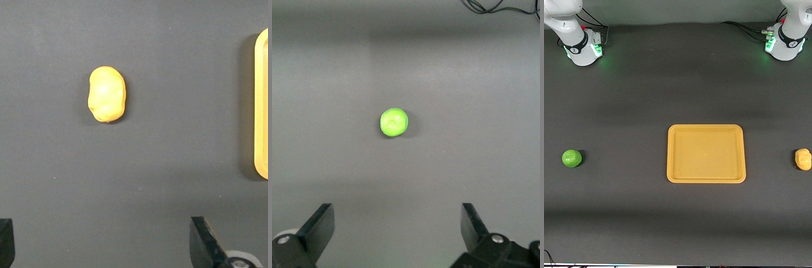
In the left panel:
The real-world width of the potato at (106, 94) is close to 6 cm.
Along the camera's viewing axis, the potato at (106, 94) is 50 cm out.
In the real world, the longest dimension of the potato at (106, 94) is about 10 cm.
